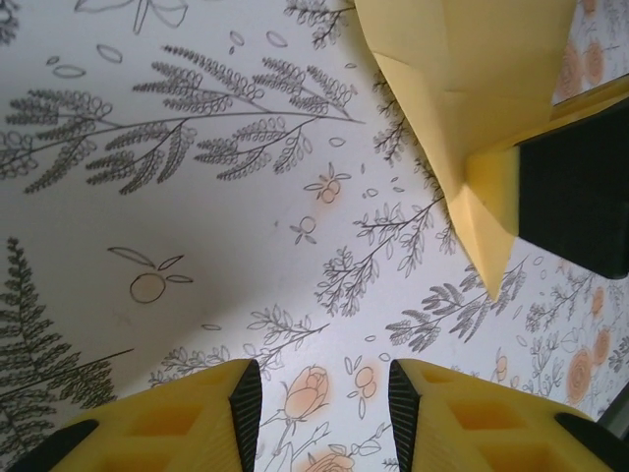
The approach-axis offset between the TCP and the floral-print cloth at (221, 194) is 3 cm.
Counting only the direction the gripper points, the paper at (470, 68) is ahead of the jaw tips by 10 cm.
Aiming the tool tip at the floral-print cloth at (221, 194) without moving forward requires 3 cm to the left and 3 cm up.
